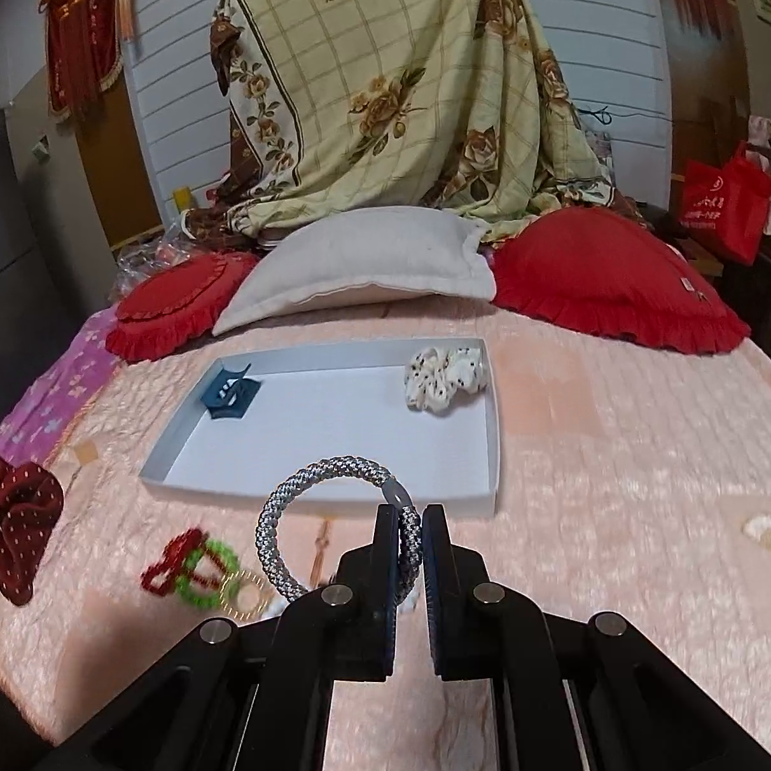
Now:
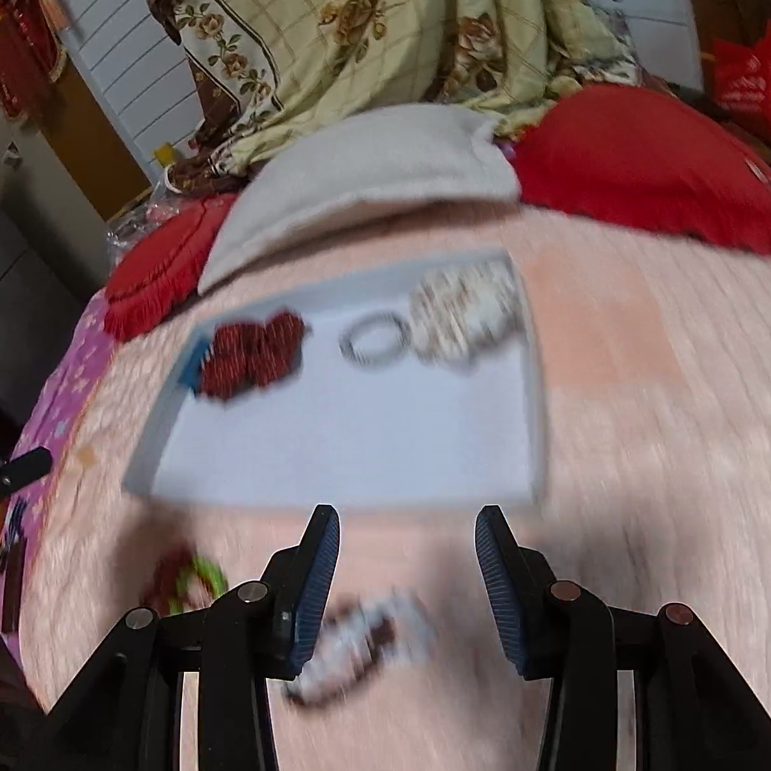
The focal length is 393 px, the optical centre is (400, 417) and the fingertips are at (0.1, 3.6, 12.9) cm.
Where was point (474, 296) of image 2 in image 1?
[454, 365]
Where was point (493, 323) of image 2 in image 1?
[468, 383]
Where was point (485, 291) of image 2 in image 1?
[463, 362]
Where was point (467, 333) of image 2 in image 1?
[447, 389]
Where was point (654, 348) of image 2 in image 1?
[584, 412]
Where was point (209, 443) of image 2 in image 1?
[223, 452]
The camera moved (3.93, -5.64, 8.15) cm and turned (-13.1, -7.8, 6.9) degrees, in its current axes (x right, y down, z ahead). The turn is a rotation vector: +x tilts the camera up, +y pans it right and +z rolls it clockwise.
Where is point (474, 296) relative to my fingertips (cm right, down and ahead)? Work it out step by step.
In image 1: (454, 365)
Lens distortion: too large to triangulate
Estimated depth ≈ 25.7 cm
Right of the camera ≈ 5.1 cm
Down from the camera ≈ -8.3 cm
From the fingertips = (right, down, depth) − fingertips = (5.1, -8.3, 25.7) − (0.1, 3.6, 12.9) = (5.0, -11.9, 12.8) cm
If I closed now, would that point be between the fingertips? no
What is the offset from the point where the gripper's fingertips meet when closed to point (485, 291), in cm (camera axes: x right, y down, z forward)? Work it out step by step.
In image 1: (463, 362)
Lens distortion: too large to triangulate
Estimated depth ≈ 25.8 cm
Right of the camera ≈ 5.9 cm
Down from the camera ≈ -8.8 cm
From the fingertips = (right, down, depth) − fingertips = (5.9, -8.8, 25.8) − (0.1, 3.6, 12.9) = (5.8, -12.4, 12.9) cm
If I closed now, would that point be between the fingertips? no
